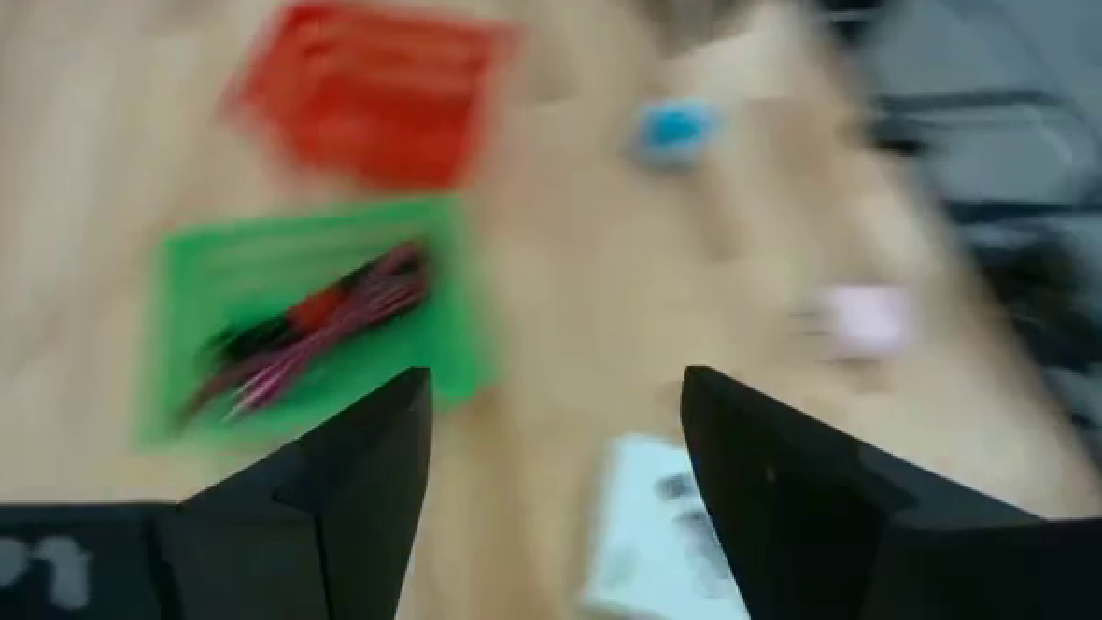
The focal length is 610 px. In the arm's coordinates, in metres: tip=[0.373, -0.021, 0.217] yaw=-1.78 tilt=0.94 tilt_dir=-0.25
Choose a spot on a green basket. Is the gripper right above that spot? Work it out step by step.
Green basket: at (240, 267)
Spot straight below the gripper: (502, 579)
Error right in the picture: about -0.149 m
Error up in the picture: about 0.149 m
Picture right, in the arm's axes = (cos(yaw), sin(yaw)) = (cos(-1.78), sin(-1.78)) = (-0.208, -0.978)
Picture up, in the arm's axes = (-sin(yaw), cos(yaw)) = (0.978, -0.208)
Move = error right * picture right + error up * picture up = -0.149 * (-0.208, -0.978) + 0.149 * (0.978, -0.208) = (0.177, 0.115) m
New position = tip + move = (0.373, -0.021) + (0.177, 0.115) = (0.550, 0.094) m
Length of the move = sqrt(0.177^2 + 0.115^2) = 0.211 m
Lined up (within 0.02 m)? 0.211 >= 0.02, so no
